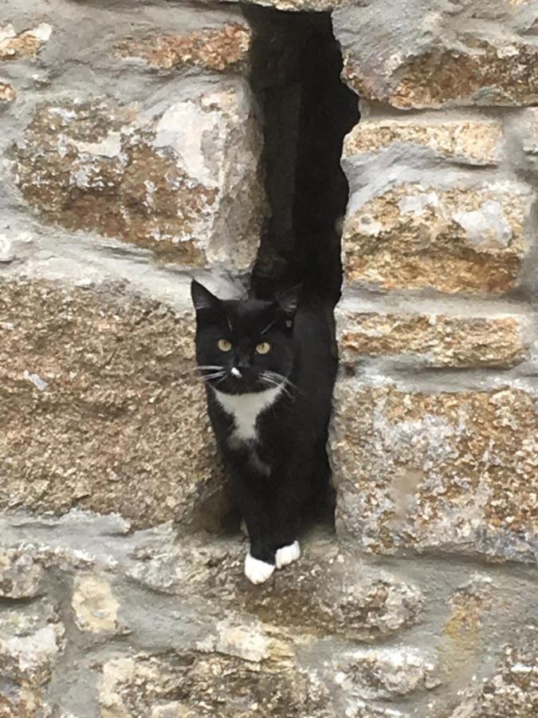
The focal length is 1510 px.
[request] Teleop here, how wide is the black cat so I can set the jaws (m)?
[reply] 0.13m.
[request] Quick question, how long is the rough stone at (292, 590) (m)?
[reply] 0.32m.
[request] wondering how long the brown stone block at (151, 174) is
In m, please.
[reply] 0.27m.
